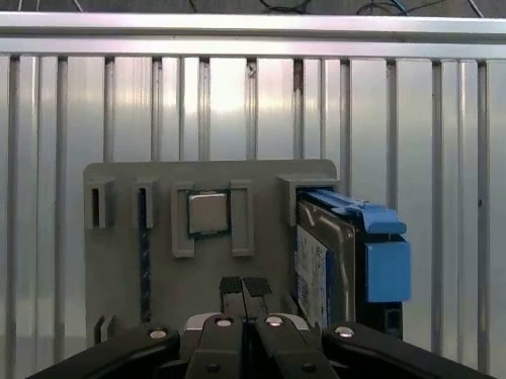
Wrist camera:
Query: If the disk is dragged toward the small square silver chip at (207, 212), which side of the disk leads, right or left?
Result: Left
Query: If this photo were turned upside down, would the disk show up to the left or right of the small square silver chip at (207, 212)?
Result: Left
